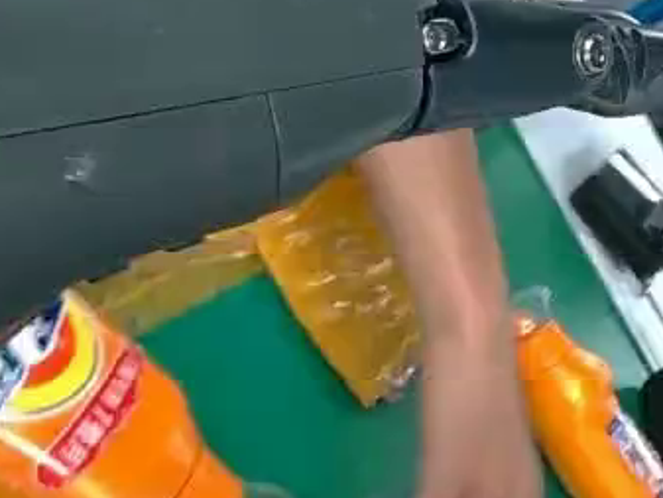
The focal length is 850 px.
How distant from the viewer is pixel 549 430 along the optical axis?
23.53 inches

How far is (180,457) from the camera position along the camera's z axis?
0.334 m

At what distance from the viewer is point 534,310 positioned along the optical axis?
0.639m

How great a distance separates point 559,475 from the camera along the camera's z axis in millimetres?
608

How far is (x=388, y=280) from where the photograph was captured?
1.923 ft
